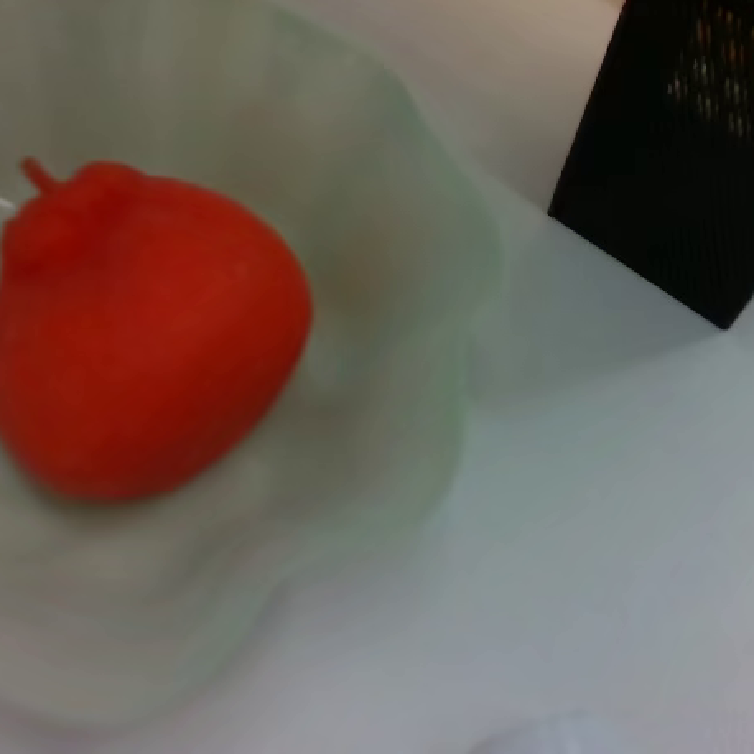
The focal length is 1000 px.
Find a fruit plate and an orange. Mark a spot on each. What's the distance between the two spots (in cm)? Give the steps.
Fruit plate: pixel (433, 279), depth: about 28.4 cm
Orange: pixel (139, 351), depth: about 23.6 cm
Offset in the image plane: about 7.5 cm
Depth offset = 28.4 - 23.6 = 4.8 cm
Distance = sqrt(offset in the image plane^2 + depth offset^2) = sqrt(7.5^2 + 4.8^2) = 8.9 cm
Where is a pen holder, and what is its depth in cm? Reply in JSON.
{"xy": [746, 129], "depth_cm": 27.4}
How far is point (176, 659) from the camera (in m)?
0.26
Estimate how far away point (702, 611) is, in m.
0.28
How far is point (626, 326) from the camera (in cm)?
32.8
